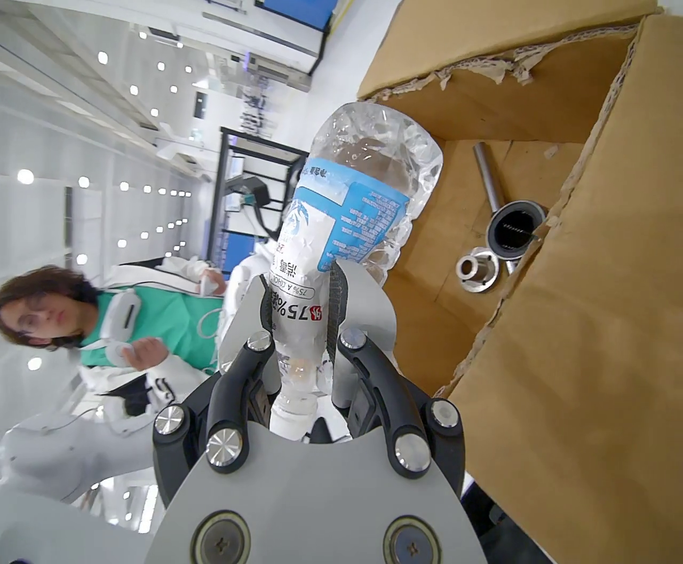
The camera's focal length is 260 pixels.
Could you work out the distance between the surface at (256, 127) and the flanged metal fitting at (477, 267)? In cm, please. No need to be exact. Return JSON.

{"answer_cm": 541}

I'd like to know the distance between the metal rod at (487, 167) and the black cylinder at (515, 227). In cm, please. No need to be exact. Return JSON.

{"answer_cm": 9}

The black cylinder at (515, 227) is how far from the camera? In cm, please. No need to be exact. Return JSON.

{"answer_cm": 28}

